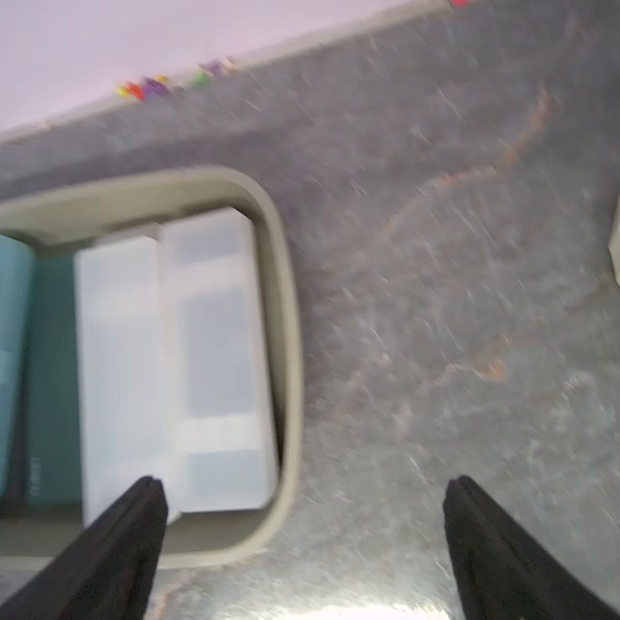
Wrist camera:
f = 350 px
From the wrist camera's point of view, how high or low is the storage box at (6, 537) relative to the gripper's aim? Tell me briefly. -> It's 175 millimetres down.
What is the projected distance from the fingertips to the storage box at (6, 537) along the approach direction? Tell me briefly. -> Still 95 millimetres.
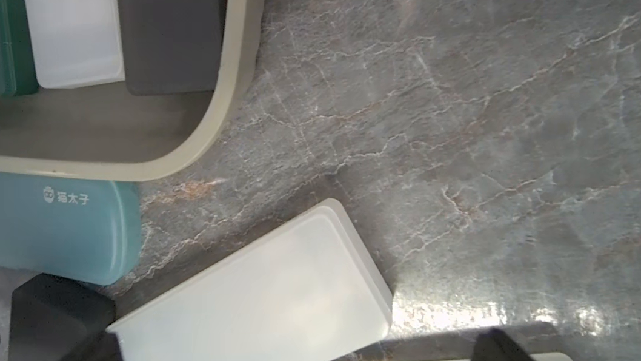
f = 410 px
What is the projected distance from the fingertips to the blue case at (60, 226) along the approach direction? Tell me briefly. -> Still 149 millimetres.
